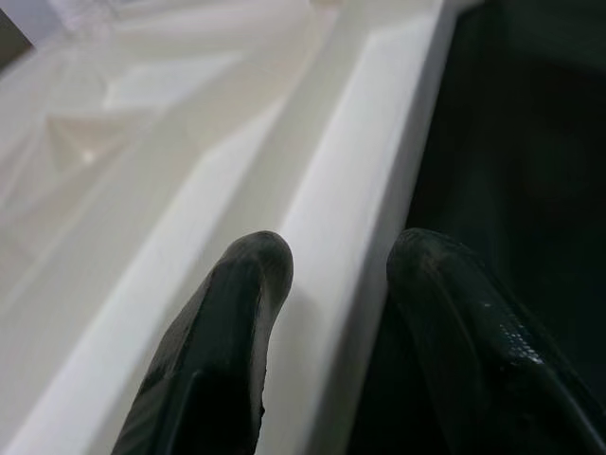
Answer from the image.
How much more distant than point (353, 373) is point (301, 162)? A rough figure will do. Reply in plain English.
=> Point (301, 162) sits 70 millimeters further back.
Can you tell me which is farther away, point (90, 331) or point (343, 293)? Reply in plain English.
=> Point (90, 331) sits farther back.
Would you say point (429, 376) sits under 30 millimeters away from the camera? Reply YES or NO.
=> NO
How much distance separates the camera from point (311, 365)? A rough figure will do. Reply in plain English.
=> Its depth is about 100 millimeters.
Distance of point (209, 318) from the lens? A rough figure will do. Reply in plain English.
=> Looks like 63 millimeters.
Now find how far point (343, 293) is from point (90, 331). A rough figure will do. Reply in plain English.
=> That's roughly 103 millimeters.
